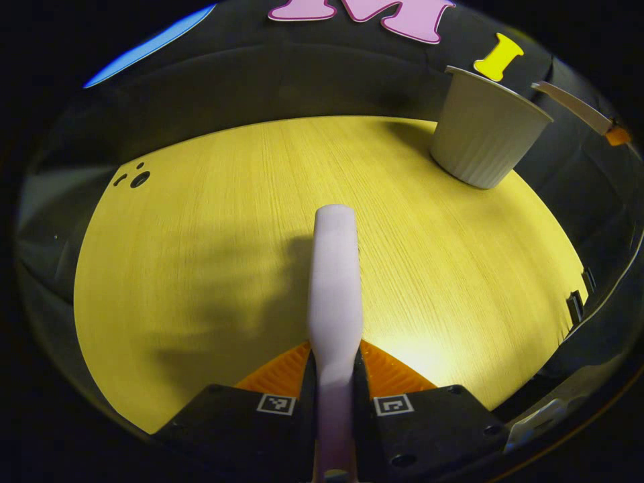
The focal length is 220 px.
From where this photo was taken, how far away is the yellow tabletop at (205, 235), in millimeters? 213
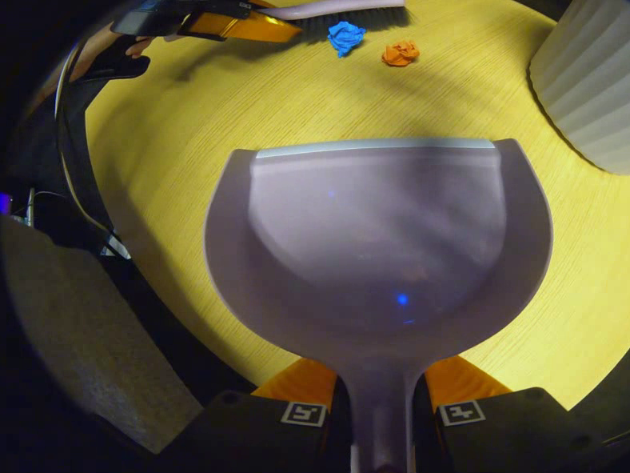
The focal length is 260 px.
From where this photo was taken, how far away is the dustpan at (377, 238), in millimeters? 169
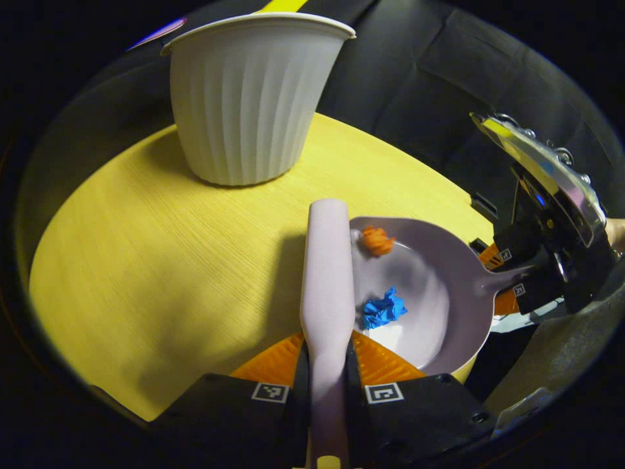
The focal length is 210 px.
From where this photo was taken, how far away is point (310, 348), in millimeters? 106
